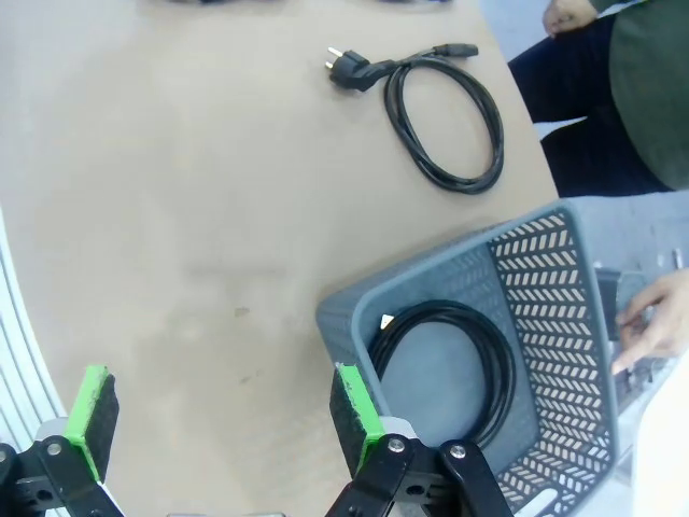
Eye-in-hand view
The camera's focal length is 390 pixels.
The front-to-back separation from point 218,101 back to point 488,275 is 57 mm.
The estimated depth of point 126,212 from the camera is 306 mm.
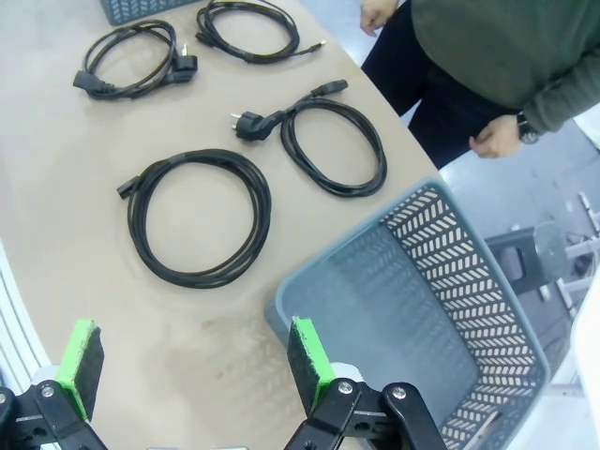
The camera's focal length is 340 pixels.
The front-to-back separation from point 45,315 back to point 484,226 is 1139 mm.
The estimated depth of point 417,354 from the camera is 414 mm.
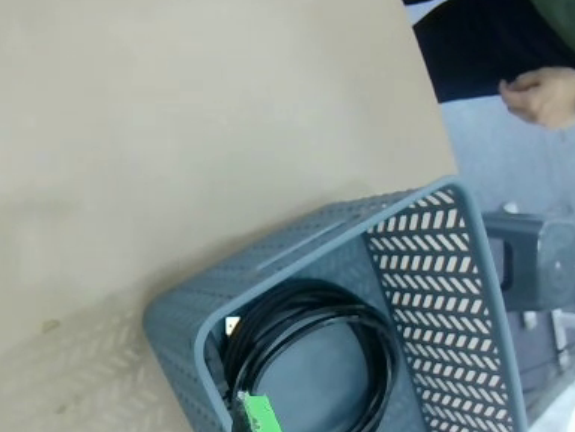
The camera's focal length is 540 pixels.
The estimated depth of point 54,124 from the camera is 362 mm.
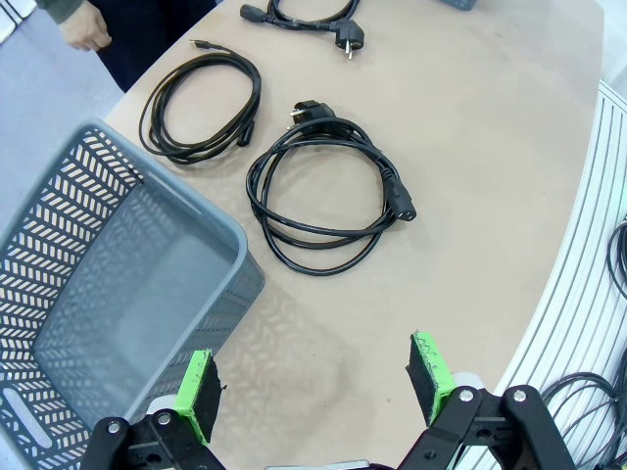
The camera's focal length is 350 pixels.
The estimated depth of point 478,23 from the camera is 429 mm.
